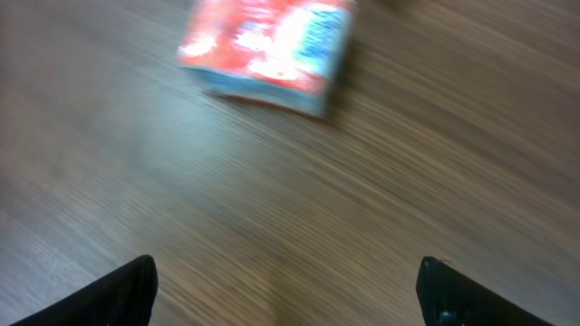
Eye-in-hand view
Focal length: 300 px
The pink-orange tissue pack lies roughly 9.9 cm from the fingertips.
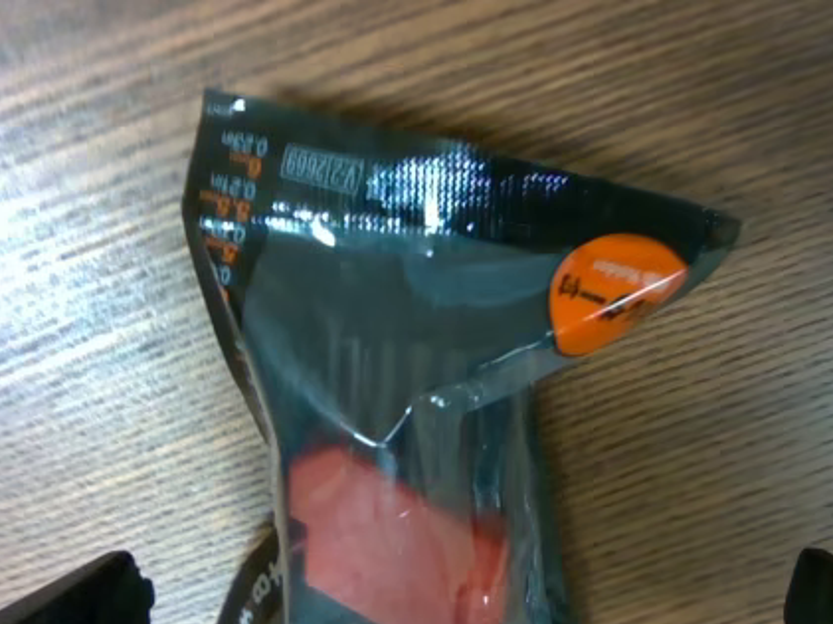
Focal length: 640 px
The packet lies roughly 4.7 cm from the fingertips.
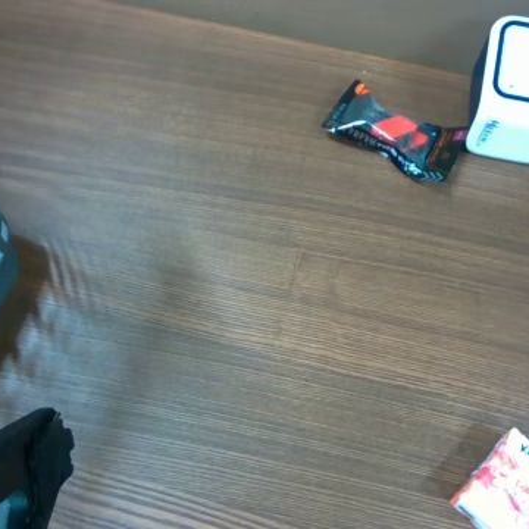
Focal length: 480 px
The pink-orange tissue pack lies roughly 31.1 cm from the fingertips.
